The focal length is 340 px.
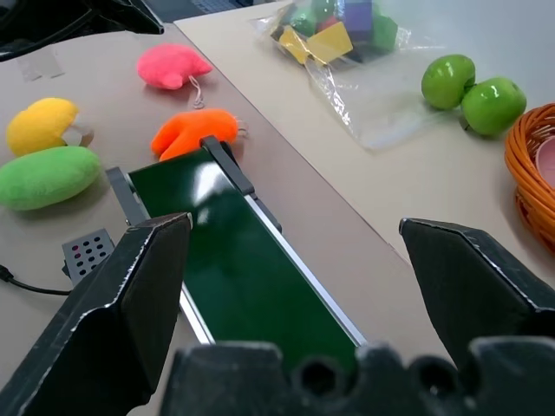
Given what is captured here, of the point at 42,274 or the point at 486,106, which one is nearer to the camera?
the point at 42,274

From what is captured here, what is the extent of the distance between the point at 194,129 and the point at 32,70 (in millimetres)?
330

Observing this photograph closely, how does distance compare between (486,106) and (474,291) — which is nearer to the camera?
(474,291)

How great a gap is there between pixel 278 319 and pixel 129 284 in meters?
0.181

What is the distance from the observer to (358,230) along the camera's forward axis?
0.360 m

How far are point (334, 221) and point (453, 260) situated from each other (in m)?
0.291

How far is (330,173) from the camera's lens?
0.415m

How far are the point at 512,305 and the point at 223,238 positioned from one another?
225 millimetres

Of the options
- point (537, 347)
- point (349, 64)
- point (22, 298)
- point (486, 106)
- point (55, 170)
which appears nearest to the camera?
point (537, 347)

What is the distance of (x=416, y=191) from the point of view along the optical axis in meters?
0.400

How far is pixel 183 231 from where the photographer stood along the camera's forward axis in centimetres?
9.4

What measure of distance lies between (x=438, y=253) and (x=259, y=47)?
24.51 inches

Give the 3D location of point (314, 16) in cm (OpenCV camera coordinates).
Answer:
(6.9, -31.6, 57.1)

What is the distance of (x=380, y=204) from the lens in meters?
0.384

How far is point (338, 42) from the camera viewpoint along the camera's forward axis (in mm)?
549

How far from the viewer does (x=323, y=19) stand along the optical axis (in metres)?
0.568

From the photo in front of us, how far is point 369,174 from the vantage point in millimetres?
417

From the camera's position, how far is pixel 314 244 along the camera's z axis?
0.345m

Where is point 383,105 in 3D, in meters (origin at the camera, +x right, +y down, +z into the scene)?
(0.164, -0.150, 0.510)

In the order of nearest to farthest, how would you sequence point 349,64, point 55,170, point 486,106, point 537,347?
point 537,347
point 55,170
point 486,106
point 349,64

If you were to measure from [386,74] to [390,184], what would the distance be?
0.248m

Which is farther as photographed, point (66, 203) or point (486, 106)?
point (486, 106)

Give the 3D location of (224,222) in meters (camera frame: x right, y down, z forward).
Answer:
(-0.040, 0.013, 0.281)
